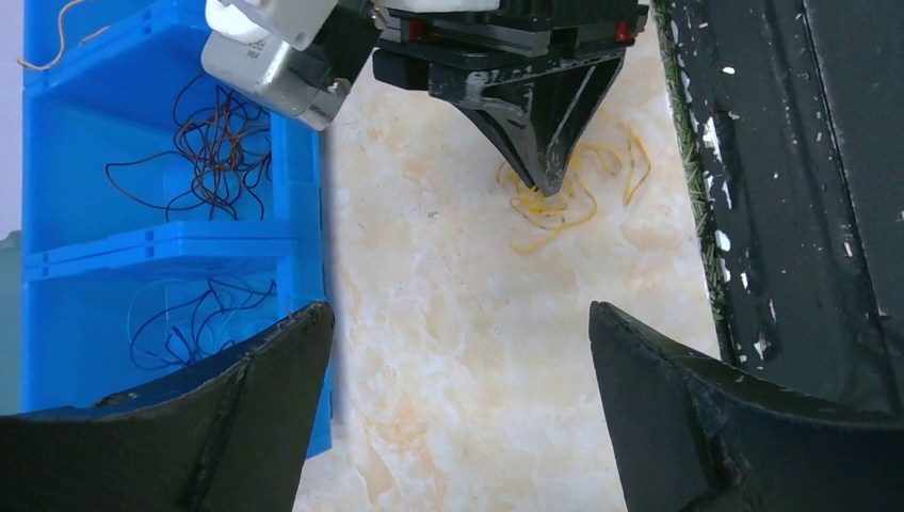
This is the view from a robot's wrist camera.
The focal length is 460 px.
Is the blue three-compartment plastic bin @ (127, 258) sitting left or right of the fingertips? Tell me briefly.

Confirmed: left.

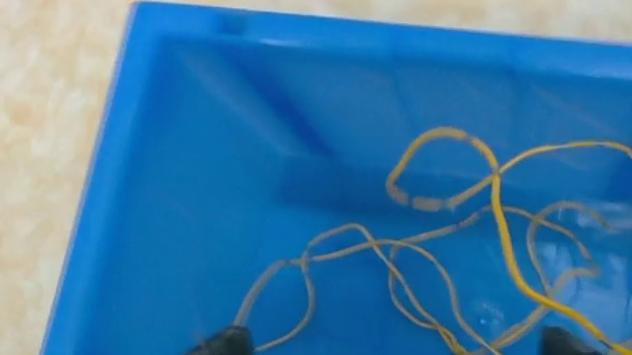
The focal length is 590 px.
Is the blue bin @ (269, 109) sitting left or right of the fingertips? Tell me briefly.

Confirmed: left.

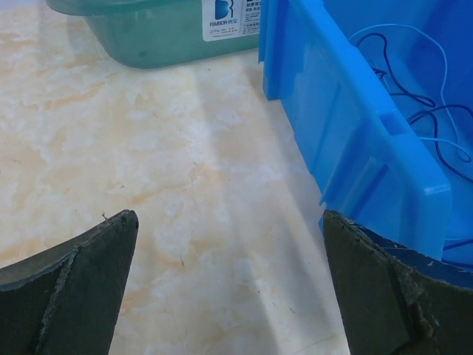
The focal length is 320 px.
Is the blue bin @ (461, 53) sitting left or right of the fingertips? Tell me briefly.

Confirmed: right.

